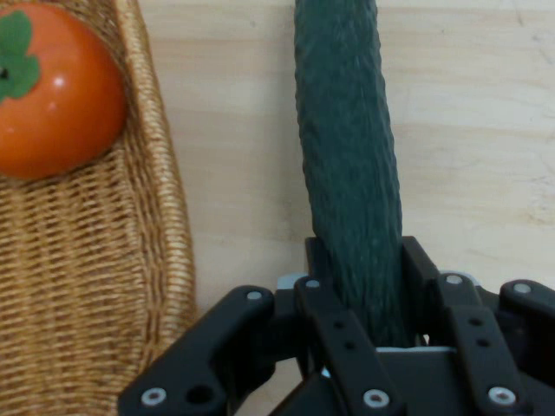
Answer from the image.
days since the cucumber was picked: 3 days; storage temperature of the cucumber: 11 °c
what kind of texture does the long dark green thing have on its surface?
bumpy and wrinkled

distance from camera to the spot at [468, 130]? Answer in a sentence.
The estimated depth of the spot at [468, 130] from the camera is 27.5 centimetres.

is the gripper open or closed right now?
partly open, around the cucumber

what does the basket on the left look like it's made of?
it looks like it's made of woven wicker or rattan.

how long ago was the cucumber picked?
3 days ago

